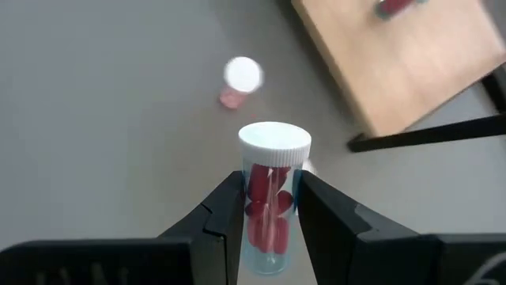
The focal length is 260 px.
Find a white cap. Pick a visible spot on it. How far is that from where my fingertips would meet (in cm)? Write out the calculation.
Where the fingertips would meet: pixel (274, 186), depth ≈ 10.9 cm
White cap: pixel (274, 142), depth ≈ 9.4 cm
Ahead = object depth − fingertip depth = 9.4 − 10.9 = -1.5 cm
Right of the fingertips ≈ -0.1 cm
Down from the fingertips ≈ -1.9 cm
Total distance = √(ahead² + right² + down²) = √((-1.5)² + (-0.1)² + (-1.9)²) = 2.4 cm
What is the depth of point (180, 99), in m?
0.23
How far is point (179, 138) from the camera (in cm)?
22.3
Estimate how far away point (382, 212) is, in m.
0.25
